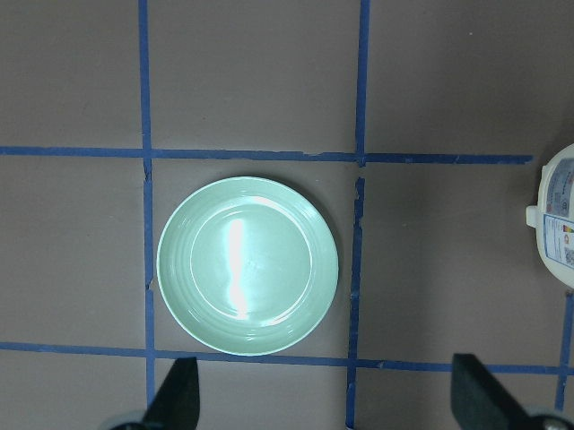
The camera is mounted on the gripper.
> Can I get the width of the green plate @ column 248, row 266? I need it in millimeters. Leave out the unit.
210
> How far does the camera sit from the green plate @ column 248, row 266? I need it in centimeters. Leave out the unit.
48.7
